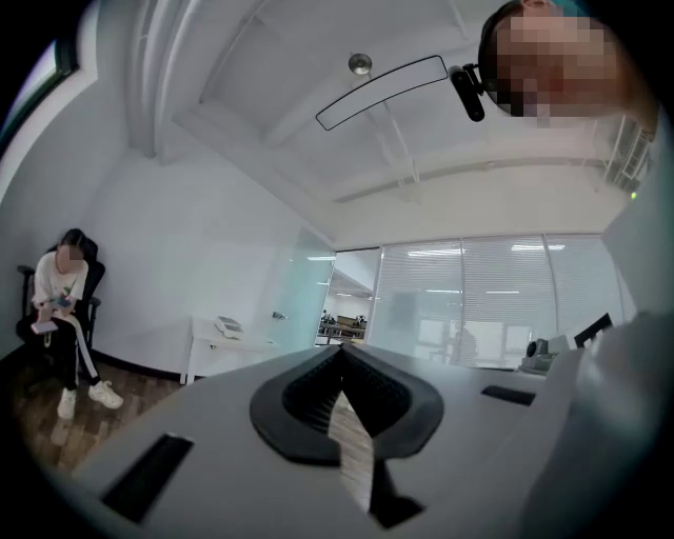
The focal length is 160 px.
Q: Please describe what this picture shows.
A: A wide-angle view of a white office shows a black gripper above a grey surface, a person seated in a black chair on the left, another person partly visible at the upper right, and a partition with blinds in the background.
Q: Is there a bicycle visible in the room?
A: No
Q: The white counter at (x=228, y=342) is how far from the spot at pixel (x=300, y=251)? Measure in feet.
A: 5.0 feet
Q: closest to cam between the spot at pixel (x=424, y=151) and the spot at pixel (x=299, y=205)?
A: the spot at pixel (x=424, y=151)
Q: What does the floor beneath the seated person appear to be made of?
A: Wood or wood-look planks
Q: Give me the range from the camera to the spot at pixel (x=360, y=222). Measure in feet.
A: 9.1 feet
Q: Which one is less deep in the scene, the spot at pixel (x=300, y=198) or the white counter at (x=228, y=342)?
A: the white counter at (x=228, y=342)
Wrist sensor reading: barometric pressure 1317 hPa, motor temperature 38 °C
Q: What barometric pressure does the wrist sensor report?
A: 1317 hPa
